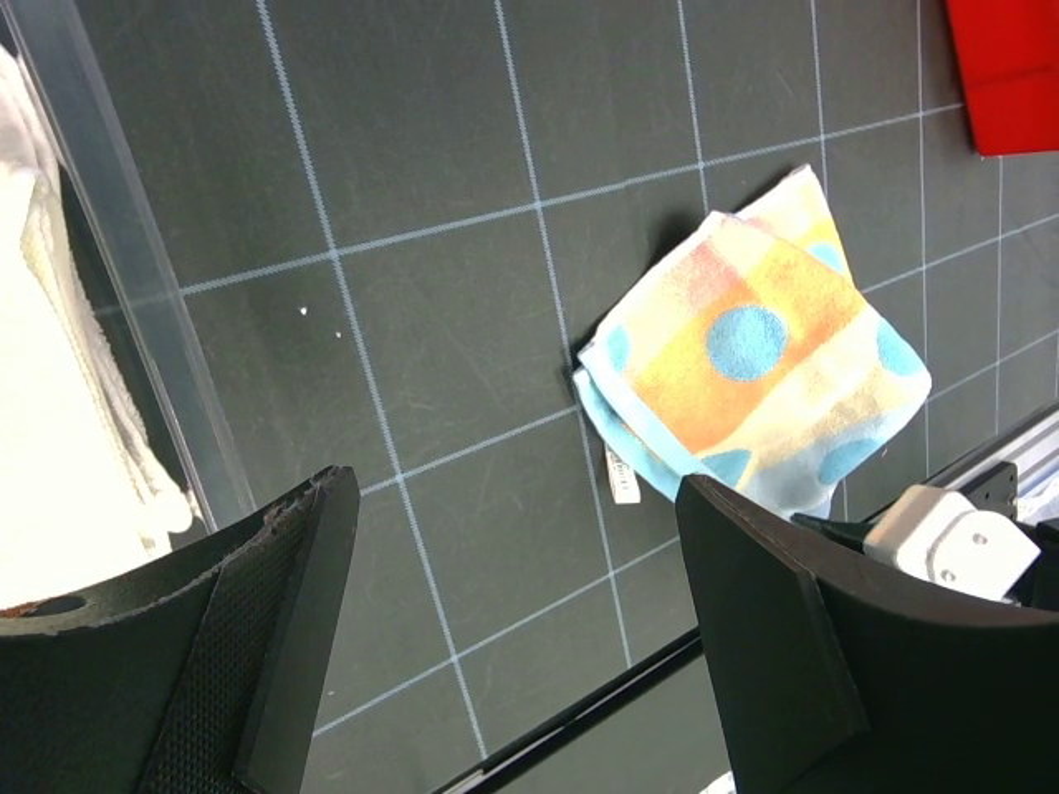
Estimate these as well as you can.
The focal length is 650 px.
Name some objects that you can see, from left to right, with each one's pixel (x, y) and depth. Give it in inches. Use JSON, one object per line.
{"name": "clear plastic container", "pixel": [53, 43], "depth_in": 6.2}
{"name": "white towel", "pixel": [85, 495], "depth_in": 7.1}
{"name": "orange polka dot cloth", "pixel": [750, 358], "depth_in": 14.3}
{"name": "red plastic box", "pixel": [1006, 50], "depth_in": 16.7}

